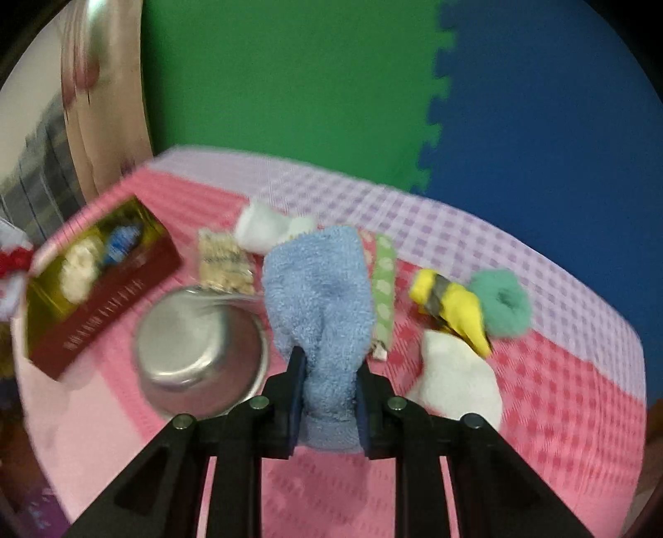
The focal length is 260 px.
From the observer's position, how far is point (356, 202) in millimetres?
338

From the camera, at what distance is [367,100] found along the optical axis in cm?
29.9

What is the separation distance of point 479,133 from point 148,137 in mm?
806

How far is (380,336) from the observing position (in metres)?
0.186

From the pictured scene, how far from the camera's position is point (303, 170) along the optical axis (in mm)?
400

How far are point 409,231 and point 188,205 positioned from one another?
32.7 centimetres

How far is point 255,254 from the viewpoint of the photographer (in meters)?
0.248

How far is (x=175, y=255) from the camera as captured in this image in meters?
0.244

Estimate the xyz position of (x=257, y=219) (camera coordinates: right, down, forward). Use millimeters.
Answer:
(-68, -64, 237)

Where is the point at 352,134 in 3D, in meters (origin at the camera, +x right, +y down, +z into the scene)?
(0.039, -0.238, 0.349)

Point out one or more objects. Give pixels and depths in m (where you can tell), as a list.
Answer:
- snack packet (224,265): 0.200 m
- green patterned strip (383,290): 0.213 m
- green scrunchie (502,308): 0.200 m
- white sock (456,385): 0.142 m
- tin (95,331)
- steel bowl (199,352): 0.150 m

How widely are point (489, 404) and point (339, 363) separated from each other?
13.7cm

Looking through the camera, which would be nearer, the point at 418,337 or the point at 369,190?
the point at 418,337

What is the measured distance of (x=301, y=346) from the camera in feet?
0.349

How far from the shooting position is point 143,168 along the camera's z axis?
0.467m

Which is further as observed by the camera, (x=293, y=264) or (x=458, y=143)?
(x=458, y=143)

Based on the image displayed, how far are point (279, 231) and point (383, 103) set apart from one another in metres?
0.249

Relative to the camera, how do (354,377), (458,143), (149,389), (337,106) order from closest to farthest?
(354,377), (149,389), (458,143), (337,106)
